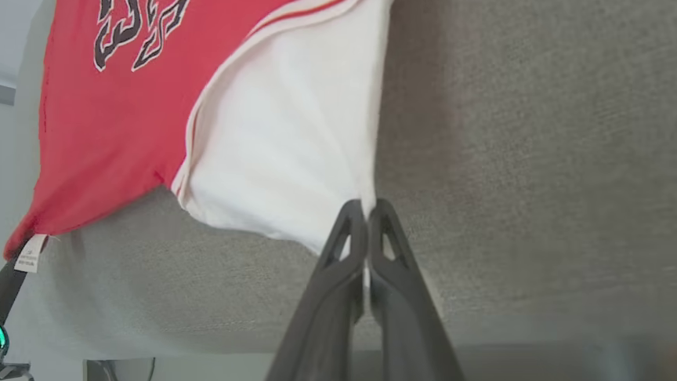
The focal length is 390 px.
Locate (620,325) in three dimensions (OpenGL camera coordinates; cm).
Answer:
(10.5, -5.1, -13.4)

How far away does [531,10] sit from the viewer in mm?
125

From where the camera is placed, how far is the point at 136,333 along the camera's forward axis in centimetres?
33.2

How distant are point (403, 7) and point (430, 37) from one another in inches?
0.74

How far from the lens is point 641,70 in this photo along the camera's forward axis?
0.108 meters

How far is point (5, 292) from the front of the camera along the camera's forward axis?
359mm

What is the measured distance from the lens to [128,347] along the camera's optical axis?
35.4 cm

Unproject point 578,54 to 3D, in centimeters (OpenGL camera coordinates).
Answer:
(8.0, 4.5, -11.8)

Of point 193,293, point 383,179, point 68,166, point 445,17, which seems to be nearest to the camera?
point 445,17

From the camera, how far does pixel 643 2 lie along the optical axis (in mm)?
105

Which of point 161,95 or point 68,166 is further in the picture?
point 68,166

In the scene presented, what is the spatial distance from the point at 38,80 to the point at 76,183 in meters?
0.246

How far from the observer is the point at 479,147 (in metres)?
0.141

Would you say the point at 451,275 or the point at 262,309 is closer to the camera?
the point at 451,275

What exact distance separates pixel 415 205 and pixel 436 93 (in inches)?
1.83

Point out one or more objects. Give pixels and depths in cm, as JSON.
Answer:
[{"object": "garment", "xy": [272, 123], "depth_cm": 16.4}]

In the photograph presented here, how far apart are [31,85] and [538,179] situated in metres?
0.586

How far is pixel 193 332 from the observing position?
28.2 cm
